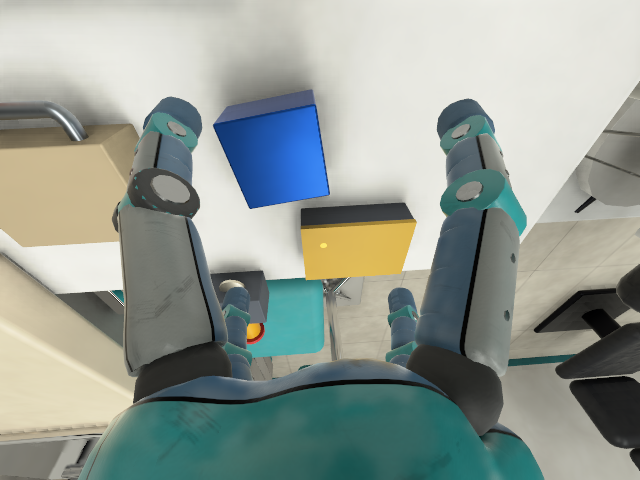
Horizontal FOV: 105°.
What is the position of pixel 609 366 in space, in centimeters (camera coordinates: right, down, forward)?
(243.1, 106.2, 207.0)

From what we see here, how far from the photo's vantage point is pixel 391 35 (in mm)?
195

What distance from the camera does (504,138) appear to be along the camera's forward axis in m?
0.259

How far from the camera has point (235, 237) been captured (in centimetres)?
32.7

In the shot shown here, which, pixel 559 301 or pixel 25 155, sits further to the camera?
pixel 559 301

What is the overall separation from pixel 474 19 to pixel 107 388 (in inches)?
29.56

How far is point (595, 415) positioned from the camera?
205.3cm

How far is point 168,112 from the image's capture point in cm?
7.8

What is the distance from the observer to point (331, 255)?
11.93 inches

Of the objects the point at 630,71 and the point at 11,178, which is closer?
the point at 11,178

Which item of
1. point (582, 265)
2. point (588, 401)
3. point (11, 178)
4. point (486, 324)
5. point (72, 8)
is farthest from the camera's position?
point (588, 401)

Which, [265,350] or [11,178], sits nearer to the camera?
[11,178]

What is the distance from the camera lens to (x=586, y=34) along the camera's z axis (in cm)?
20.3

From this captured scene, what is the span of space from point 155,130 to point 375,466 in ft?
0.291

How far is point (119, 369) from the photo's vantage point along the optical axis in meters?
0.488

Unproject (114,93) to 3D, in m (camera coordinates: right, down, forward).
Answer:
(-0.175, -0.124, 0.210)

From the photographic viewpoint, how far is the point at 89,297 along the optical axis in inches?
20.28

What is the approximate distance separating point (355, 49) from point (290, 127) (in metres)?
0.086

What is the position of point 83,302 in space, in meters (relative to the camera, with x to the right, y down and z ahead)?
(-0.481, 0.127, 0.501)

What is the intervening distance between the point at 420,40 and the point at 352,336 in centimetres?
246.9

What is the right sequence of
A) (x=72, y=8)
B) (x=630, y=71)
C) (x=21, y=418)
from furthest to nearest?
(x=21, y=418), (x=630, y=71), (x=72, y=8)

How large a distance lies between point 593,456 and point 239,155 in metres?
4.161

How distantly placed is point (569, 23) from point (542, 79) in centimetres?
3.8
